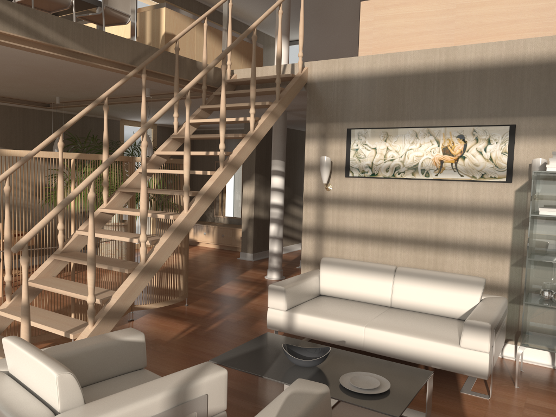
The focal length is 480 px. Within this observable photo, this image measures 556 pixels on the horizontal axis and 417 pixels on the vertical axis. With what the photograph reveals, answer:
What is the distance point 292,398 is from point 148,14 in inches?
222

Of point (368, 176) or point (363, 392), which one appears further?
point (368, 176)

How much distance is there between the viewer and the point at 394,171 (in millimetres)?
4608

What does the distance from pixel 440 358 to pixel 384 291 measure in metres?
0.92

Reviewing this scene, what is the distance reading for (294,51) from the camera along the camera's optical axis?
513 inches

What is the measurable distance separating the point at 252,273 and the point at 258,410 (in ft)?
13.8

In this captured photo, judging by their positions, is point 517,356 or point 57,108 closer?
point 517,356

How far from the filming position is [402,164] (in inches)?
180

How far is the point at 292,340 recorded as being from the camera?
3.55 m

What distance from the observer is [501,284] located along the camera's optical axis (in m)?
4.17

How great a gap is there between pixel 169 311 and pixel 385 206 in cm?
254

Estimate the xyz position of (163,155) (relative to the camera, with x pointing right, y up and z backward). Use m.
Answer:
(-1.10, 0.51, -4.65)

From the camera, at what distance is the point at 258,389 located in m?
3.41

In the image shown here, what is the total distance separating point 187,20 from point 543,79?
445cm

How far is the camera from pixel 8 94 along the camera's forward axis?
6.58 meters

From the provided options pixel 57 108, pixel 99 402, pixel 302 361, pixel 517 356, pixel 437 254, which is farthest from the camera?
pixel 57 108

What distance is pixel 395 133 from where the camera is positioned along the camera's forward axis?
4.58 m

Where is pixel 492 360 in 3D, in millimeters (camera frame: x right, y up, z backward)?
(1483, -1052, -3326)

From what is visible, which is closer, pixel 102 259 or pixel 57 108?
pixel 102 259

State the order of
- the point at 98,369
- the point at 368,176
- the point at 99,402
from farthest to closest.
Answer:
1. the point at 368,176
2. the point at 98,369
3. the point at 99,402

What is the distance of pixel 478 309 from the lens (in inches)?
138

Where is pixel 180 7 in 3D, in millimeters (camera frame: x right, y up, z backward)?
(-1954, 4032, -9652)

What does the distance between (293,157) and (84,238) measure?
19.0 ft
